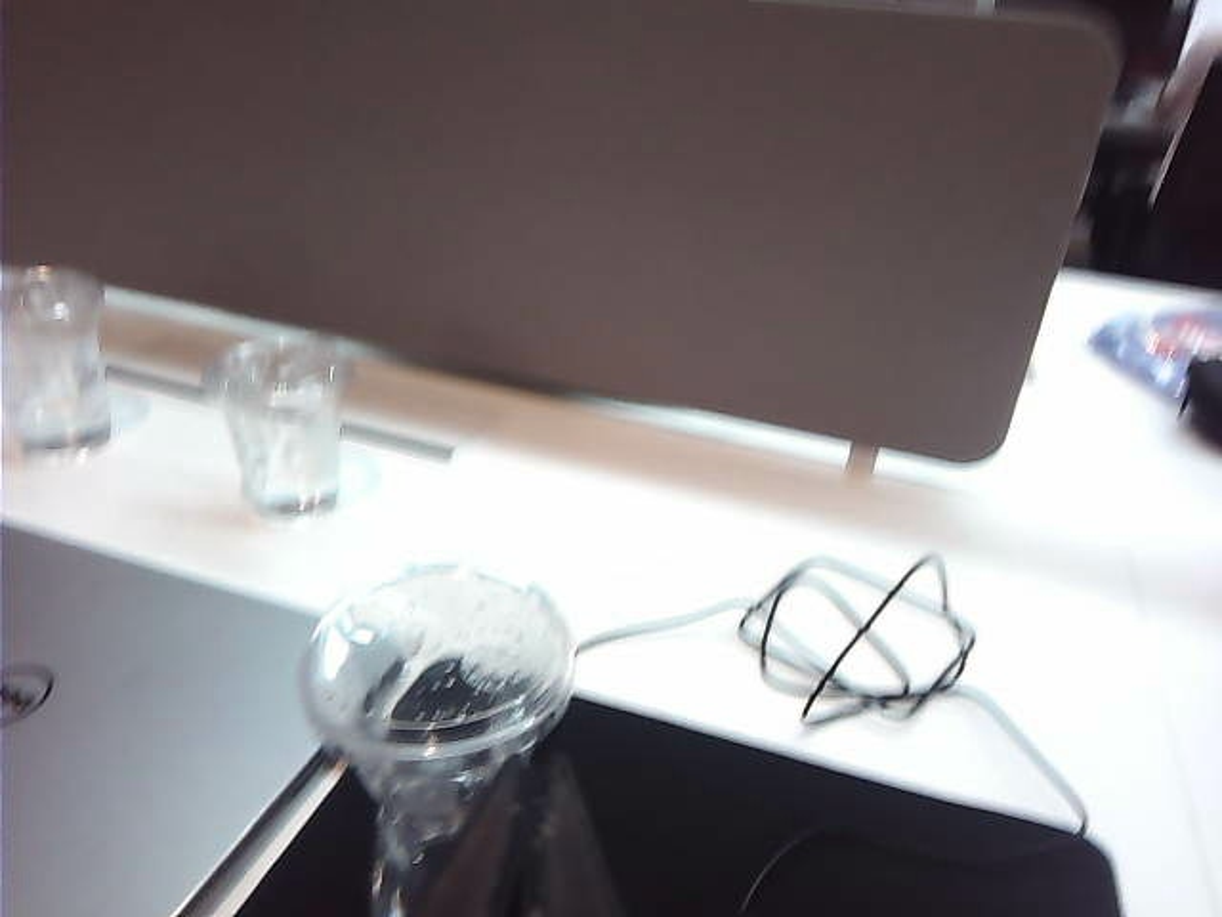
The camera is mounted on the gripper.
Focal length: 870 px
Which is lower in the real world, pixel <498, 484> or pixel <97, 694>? Pixel <498, 484>.
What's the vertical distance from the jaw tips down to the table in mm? ~278 mm.
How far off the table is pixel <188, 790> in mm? ~21 mm.
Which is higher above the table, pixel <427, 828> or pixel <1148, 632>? Pixel <427, 828>.
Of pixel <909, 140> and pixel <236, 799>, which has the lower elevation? Pixel <236, 799>.
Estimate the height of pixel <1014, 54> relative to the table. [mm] ~324 mm.
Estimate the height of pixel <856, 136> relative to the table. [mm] ~264 mm.
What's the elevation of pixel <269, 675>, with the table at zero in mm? ~22 mm.
